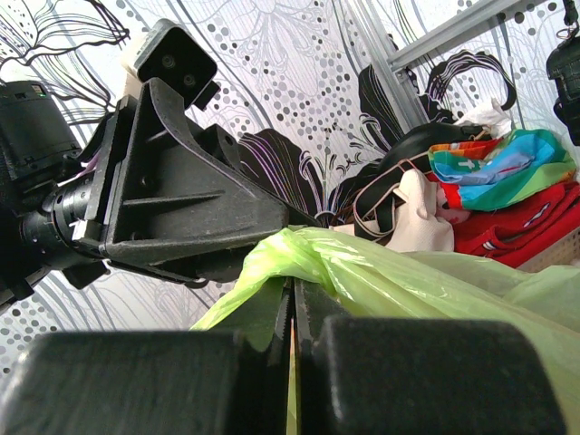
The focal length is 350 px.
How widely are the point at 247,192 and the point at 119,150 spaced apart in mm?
79

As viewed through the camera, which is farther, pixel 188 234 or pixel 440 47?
pixel 440 47

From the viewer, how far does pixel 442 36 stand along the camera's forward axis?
2.068 ft

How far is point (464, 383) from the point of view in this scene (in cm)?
3.1

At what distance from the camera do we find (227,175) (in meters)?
0.152

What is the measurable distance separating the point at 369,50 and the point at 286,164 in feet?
1.061

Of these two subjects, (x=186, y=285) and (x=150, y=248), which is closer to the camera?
(x=150, y=248)

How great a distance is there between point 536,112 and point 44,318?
90.9 centimetres

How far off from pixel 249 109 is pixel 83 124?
29.6cm

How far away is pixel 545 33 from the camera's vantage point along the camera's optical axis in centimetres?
51.1

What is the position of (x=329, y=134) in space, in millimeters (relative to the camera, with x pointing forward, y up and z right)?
(765, 191, 83)

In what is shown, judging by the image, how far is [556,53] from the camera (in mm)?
453

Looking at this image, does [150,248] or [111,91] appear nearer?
[150,248]

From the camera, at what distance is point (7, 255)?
0.190 m

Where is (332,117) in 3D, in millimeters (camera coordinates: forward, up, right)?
(764, 228, 89)

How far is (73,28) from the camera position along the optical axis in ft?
1.897

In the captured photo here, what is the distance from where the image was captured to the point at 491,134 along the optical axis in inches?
25.60
